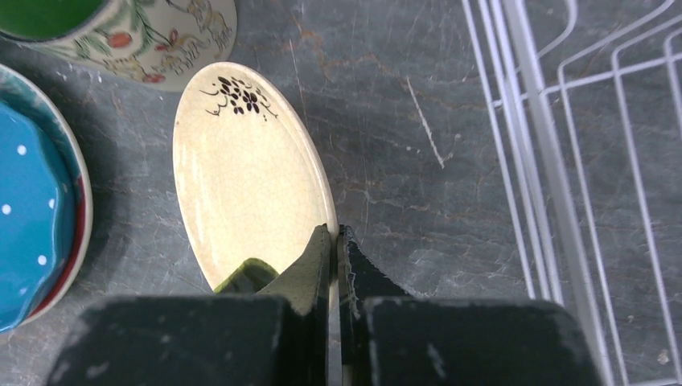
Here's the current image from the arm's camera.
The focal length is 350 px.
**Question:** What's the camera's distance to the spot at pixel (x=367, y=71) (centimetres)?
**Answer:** ~24.8 centimetres

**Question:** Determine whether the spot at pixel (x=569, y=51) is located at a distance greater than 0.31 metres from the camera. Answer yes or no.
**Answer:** no

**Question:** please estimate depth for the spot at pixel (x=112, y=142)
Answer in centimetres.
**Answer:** ~27.7 centimetres

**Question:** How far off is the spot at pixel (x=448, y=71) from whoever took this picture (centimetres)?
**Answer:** ~24.1 centimetres

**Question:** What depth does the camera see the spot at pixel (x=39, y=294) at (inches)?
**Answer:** ~9.7 inches

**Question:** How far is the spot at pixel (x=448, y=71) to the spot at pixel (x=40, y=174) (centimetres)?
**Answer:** ~30.7 centimetres

